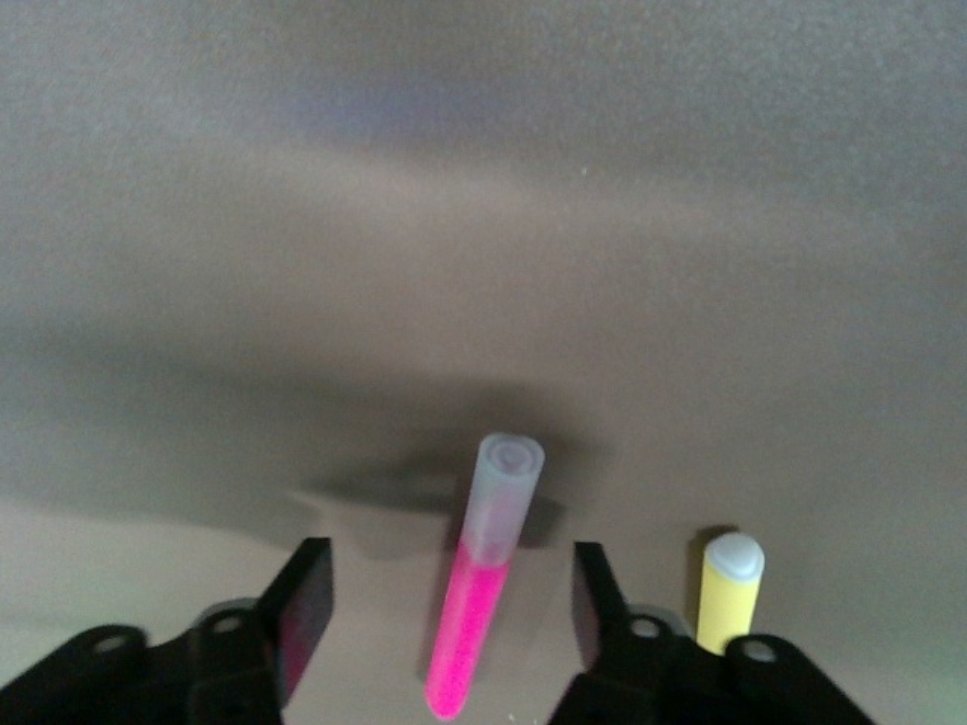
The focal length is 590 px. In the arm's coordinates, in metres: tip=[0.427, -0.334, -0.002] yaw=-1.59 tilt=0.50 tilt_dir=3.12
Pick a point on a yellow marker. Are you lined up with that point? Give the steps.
Yellow marker: pixel (730, 597)
Spot straight below the gripper: (451, 589)
Gap right in the image ~ 0.079 m
Gap up in the image ~ -0.003 m
Image right, in the arm's axes = (cos(yaw), sin(yaw)) = (cos(-1.59), sin(-1.59)) = (-0.019, -1.000)
Image up, in the arm's axes = (-sin(yaw), cos(yaw)) = (1.000, -0.019)
Move = gap right * image right + gap up * image up = 0.079 * (-0.019, -1.000) + (-0.003) * (1.000, -0.019) = (-0.005, -0.079) m
Goal = tip + move = (0.427, -0.334) + (-0.005, -0.079) = (0.422, -0.413) m
Length of the move = sqrt((-0.005)**2 + (-0.079)**2) = 0.079 m
Lined up (within 0.02 m)? 0.079 >= 0.02, so no
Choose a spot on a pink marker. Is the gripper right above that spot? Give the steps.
Pink marker: pixel (476, 620)
Spot straight below the gripper: (451, 589)
Gap right in the image ~ 0.007 m
Gap up in the image ~ -0.012 m
Image right, in the arm's axes = (cos(yaw), sin(yaw)) = (cos(-1.59), sin(-1.59)) = (-0.019, -1.000)
Image up, in the arm's axes = (-sin(yaw), cos(yaw)) = (1.000, -0.019)
Move = gap right * image right + gap up * image up = 0.007 * (-0.019, -1.000) + (-0.012) * (1.000, -0.019) = (-0.012, -0.007) m
Goal = tip + move = (0.427, -0.334) + (-0.012, -0.007) = (0.415, -0.341) m
Length of the move = sqrt((-0.012)**2 + (-0.007)**2) = 0.014 m
Lined up (within 0.02 m)? 0.014 < 0.02, so yes
